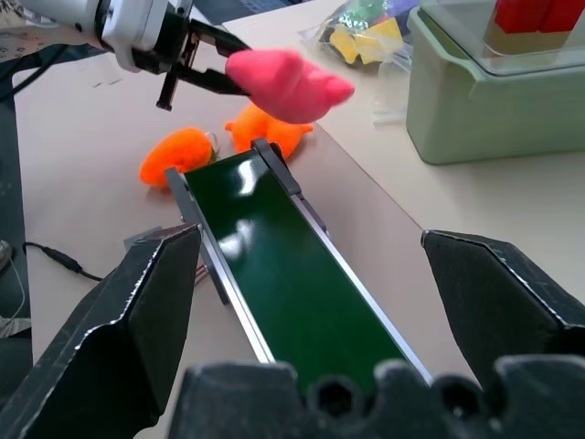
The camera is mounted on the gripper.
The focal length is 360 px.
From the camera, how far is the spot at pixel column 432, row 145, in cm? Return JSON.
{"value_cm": 42.4}
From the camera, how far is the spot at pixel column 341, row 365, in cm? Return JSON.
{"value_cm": 23.4}
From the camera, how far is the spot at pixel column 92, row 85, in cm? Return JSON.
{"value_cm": 58.9}
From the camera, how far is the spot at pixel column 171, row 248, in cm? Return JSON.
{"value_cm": 7.5}
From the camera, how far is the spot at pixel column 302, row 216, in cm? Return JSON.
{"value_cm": 32.5}
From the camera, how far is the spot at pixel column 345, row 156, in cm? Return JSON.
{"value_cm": 47.1}
